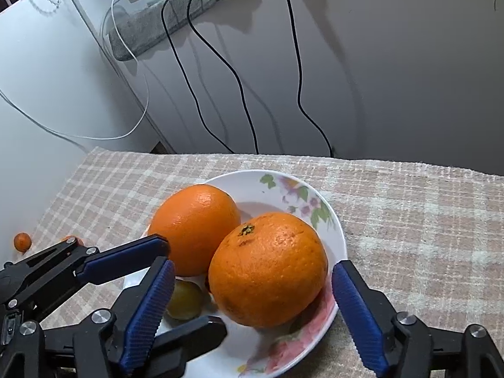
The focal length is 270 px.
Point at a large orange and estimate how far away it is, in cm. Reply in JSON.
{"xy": [269, 267], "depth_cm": 13.1}
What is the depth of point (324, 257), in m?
0.143
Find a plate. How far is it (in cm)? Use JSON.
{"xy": [250, 357], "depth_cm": 14.6}
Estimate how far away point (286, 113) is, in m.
0.463
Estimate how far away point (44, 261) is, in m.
0.129
